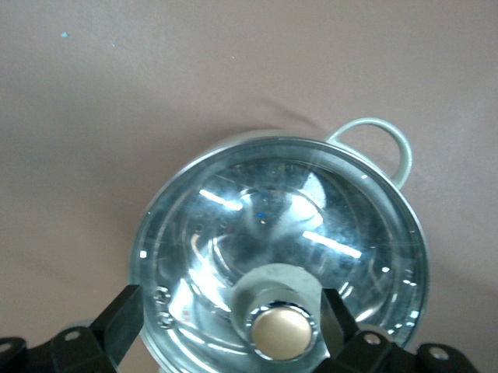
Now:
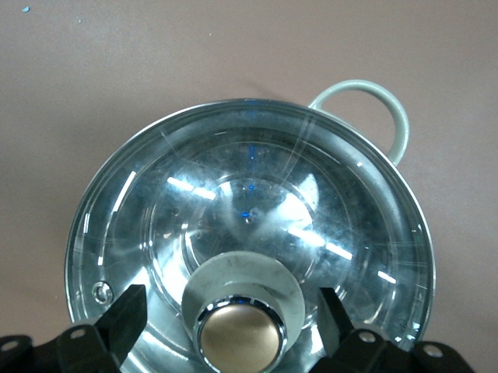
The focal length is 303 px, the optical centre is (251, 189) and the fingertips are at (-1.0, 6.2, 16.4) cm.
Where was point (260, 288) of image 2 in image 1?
[293, 293]
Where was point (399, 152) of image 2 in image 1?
[403, 177]
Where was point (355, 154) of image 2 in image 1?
[363, 176]
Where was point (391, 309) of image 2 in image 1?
[393, 303]
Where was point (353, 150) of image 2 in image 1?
[361, 173]
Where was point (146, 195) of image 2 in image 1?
[184, 209]
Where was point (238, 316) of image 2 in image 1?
[279, 316]
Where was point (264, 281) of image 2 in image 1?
[296, 287]
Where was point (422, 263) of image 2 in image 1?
[419, 260]
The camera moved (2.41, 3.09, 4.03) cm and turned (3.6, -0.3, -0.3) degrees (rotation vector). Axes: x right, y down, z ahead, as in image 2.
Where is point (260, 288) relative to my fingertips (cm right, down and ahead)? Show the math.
In image 1: (293, 293)
Lens distortion: small
With the camera's turn undone = (293, 293) rotated by (-3.6, 0.3, 0.3) degrees = (295, 315)
Shift in x = 295 - 260 = 35 px
Pixels from centre = 295 - 251 = 44 px
Depth = (focal length × move right - pixels from centre × move ahead) / shift = (303 × 2.41 - 44 × 4.03) / 35 = (730.23 - 177.32) / 35 = 552.91 / 35 = 15.8 cm
Right of the camera = (x - centre x) × depth / focal length = (260 - 251) × 15.8 / 303 = 0.5 cm
Down from the camera = (y - centre y) × depth / focal length = (288 - 189) × 15.8 / 303 = 5.2 cm
Offset = (right, down, depth) - fingertips = (0.5, 5.2, 15.8) - (-1.0, 6.2, 16.4) = (1.5, -1.0, -0.6) cm
Between the fingers? maybe
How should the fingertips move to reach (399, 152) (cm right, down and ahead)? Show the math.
In image 1: (403, 177)
Lens distortion: small
With the camera's turn undone = (403, 177) rotated by (-3.6, 0.3, 0.3) degrees = (405, 197)
Shift in y = 197 - 152 = 45 px
Pixels from centre = 197 - 189 = 8 px
Depth = (focal length × move down - pixels from centre × move ahead) / shift = (303 × 3.09 - 8 × 4.03) / 45 = (936.27 - 32.24) / 45 = 904.03 / 45 = 20.1 cm
Right of the camera = (x - centre x) × depth / focal length = (399 - 251) × 20.1 / 303 = 9.8 cm
Down from the camera = (y - centre y) × depth / focal length = (152 - 189) × 20.1 / 303 = -2.5 cm
Offset = (right, down, depth) - fingertips = (9.8, -2.5, 20.1) - (-1.0, 6.2, 16.4) = (10.8, -8.7, 3.7) cm
Between the fingers? no
